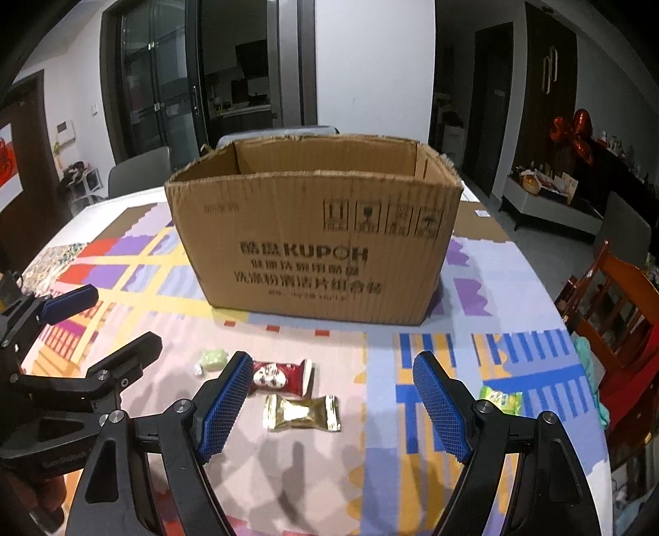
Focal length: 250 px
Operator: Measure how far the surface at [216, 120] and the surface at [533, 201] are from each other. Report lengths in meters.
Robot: ~3.744 m
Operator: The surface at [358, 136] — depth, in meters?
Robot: ~0.253 m
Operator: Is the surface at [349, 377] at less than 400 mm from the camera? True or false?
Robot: True
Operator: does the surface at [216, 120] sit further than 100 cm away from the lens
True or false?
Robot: True
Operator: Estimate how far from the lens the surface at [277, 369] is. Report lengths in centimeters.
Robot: ~19.7 cm
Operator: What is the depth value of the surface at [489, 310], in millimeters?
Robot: ~259 mm
